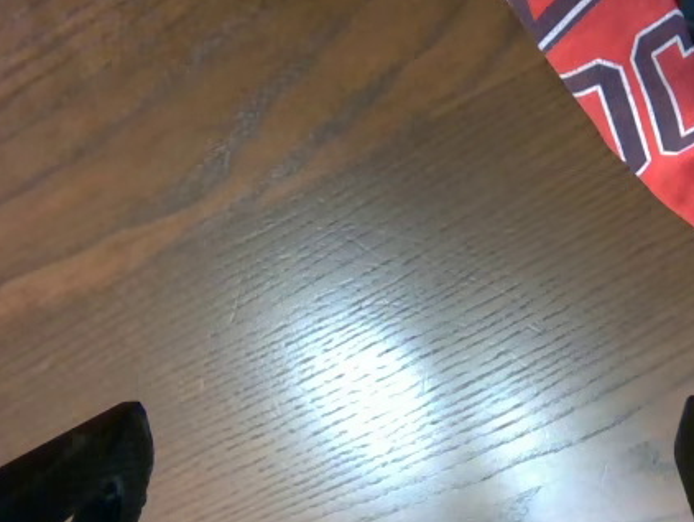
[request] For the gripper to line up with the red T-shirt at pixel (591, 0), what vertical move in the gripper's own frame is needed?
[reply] up: 0.073 m
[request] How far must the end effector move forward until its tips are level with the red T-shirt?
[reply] 0.125 m
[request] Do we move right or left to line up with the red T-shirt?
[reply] right
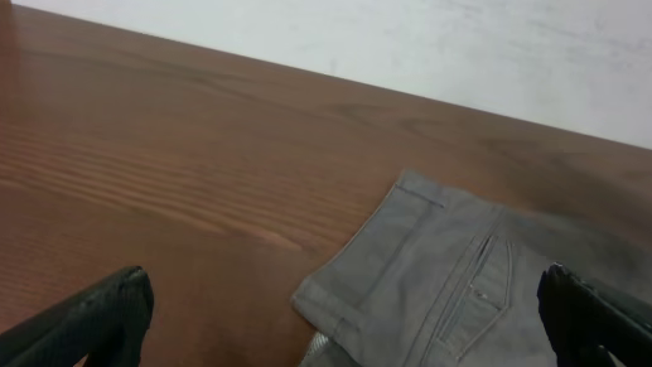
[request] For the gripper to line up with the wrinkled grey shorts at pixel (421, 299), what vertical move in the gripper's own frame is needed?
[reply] down: 0.166 m
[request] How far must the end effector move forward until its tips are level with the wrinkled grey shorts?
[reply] 0.150 m
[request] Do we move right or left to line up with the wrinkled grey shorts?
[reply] right
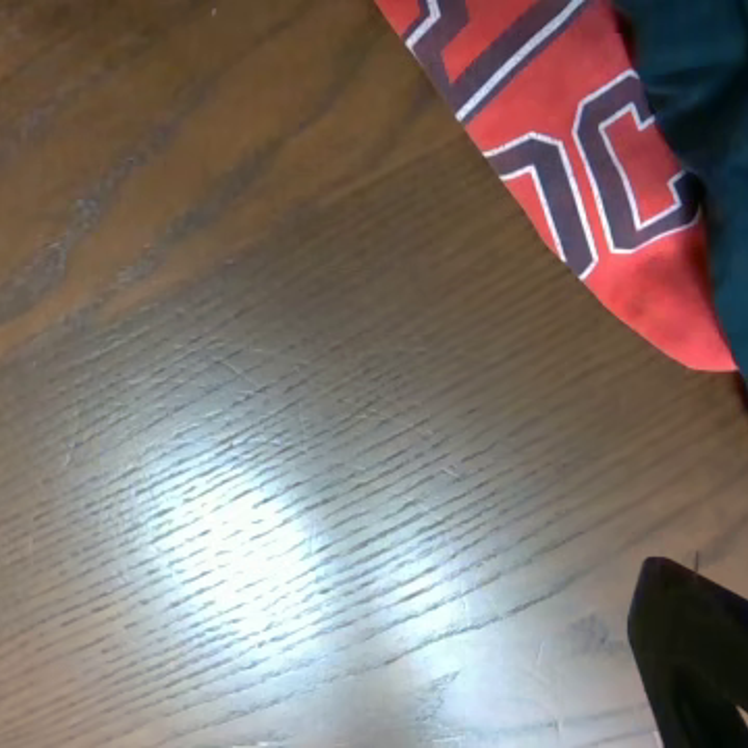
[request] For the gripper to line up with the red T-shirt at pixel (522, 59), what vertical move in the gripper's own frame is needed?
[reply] up: 0.073 m
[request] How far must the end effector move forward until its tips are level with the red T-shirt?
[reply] 0.125 m
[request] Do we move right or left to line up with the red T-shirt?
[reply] right
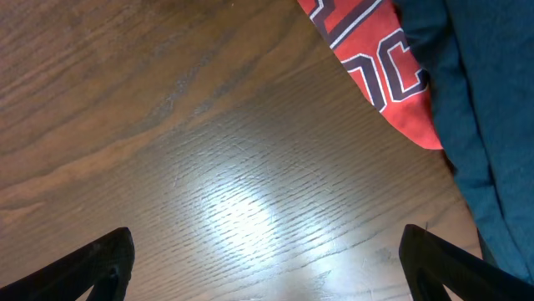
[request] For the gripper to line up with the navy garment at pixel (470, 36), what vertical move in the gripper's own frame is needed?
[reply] up: 0.066 m
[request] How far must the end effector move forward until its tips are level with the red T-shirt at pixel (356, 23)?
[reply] 0.125 m
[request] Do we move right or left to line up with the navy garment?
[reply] right
